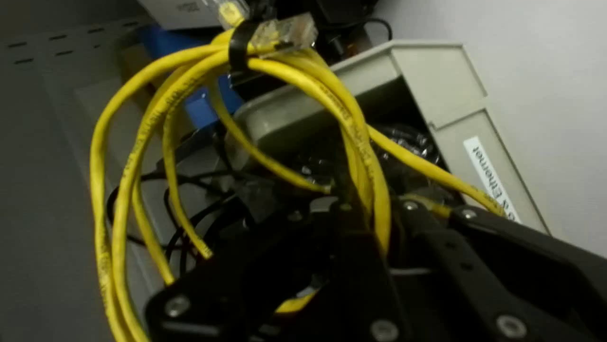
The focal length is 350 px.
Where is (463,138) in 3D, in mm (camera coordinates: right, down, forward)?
(97, -21, 215)

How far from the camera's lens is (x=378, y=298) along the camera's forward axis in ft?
0.25

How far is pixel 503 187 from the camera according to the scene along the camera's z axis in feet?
0.71

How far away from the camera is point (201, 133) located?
1.157 ft

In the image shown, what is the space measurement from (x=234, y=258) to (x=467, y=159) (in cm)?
16.9

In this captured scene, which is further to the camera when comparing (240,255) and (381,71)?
(381,71)

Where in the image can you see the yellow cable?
(355,128)

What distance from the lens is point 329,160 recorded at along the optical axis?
0.916 ft

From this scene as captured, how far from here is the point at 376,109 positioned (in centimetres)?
24.9

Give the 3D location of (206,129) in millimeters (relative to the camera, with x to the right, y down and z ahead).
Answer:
(-100, -43, 353)

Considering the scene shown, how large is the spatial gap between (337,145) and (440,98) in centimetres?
8.8

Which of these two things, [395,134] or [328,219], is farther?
[395,134]

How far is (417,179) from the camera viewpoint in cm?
23.5

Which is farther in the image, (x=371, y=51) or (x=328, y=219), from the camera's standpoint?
(x=371, y=51)

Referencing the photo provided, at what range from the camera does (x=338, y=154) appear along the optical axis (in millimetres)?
275

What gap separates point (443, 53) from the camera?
8.78 inches

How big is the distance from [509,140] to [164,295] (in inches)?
8.73

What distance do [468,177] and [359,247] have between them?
143 mm
